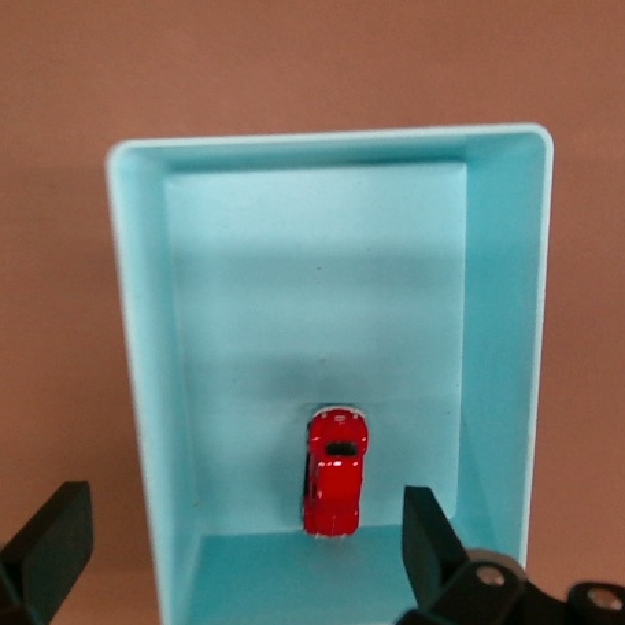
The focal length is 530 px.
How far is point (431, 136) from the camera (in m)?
0.302
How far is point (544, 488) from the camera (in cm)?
44.5
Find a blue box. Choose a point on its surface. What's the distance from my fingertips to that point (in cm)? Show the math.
Where the fingertips would meet: pixel (252, 499), depth ≈ 16.4 cm
Blue box: pixel (140, 332), depth ≈ 31.9 cm
Forward = object depth - fingertip depth = 31.9 - 16.4 = 15.5 cm
Right of the fingertips ≈ -7.7 cm
Down from the fingertips ≈ -4.4 cm
Straight-line distance = √(forward² + right² + down²) = √(15.5² + (-7.7)² + (-4.4)²) = 17.9 cm
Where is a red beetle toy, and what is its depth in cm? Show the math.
Position in the image: (335, 470)
Edge pixels: (330, 535), (340, 407)
Apparent size = √((340 - 330)² + (535 - 407)²) = 128 px
Actual size ≈ 10.2 cm
Distance = focal length × actual size / apparent size = 530 × 10.2 / 128 = 42.2 cm
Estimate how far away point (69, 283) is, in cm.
39.3
